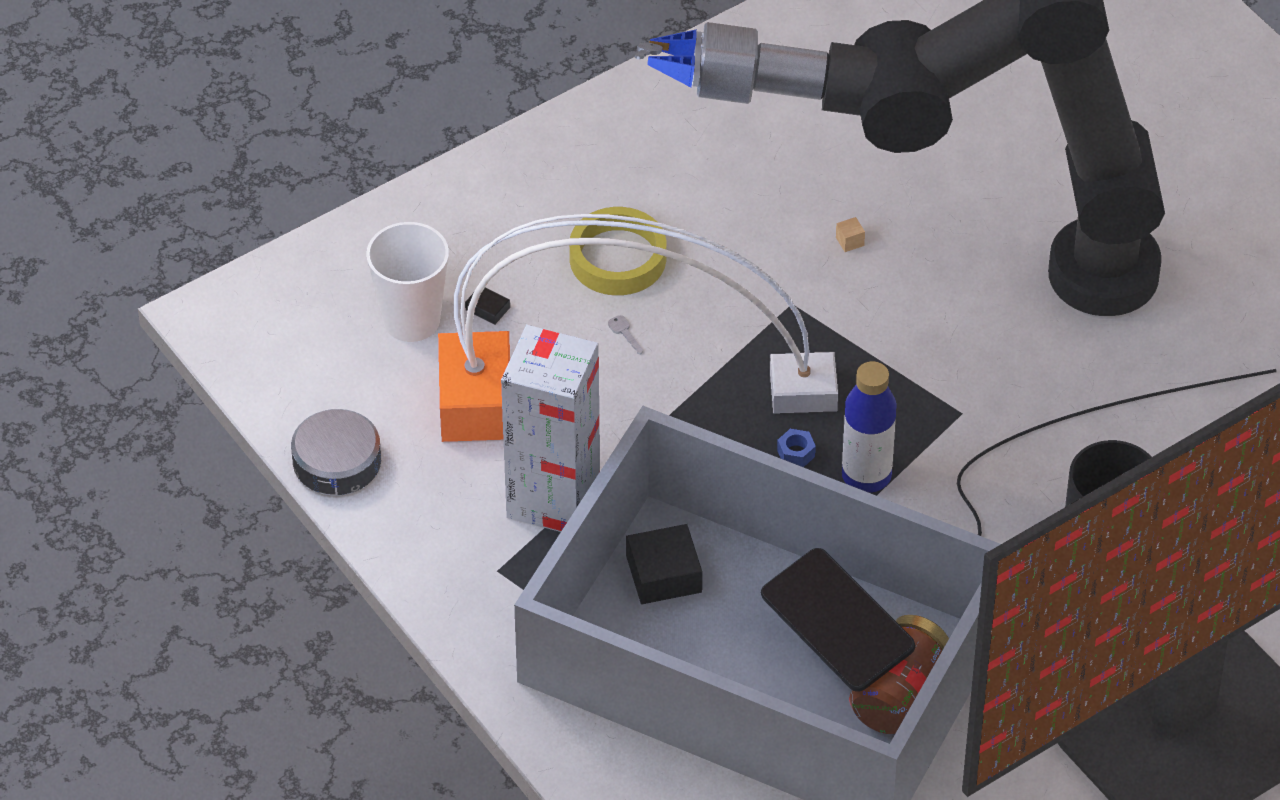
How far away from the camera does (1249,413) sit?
377.0 cm

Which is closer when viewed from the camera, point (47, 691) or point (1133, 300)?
point (1133, 300)

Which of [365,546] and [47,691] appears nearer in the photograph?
[365,546]

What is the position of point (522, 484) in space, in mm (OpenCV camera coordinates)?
(-111, 80, 4253)

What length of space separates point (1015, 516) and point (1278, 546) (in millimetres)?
390

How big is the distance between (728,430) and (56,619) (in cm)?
111.7

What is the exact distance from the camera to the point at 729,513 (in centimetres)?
427.4

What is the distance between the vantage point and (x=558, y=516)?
427.3cm

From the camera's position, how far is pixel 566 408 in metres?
4.143

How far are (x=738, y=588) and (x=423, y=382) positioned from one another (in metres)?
0.396

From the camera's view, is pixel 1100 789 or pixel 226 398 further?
pixel 226 398

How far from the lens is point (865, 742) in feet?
13.097

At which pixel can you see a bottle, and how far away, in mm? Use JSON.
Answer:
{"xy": [869, 430], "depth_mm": 4248}

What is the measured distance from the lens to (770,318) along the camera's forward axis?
4296mm

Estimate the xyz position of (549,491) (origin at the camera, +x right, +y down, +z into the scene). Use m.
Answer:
(-0.085, 0.086, 4.248)

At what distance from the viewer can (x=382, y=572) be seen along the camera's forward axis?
4.262m

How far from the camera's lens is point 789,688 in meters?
4.173

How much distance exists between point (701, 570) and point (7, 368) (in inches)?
57.08
